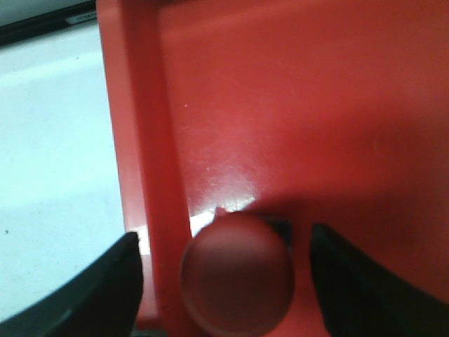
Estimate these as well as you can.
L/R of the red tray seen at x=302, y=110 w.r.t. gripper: Right
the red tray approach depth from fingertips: 89 millimeters
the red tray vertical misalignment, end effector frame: Up 30 millimeters
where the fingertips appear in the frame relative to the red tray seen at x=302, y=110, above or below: Below
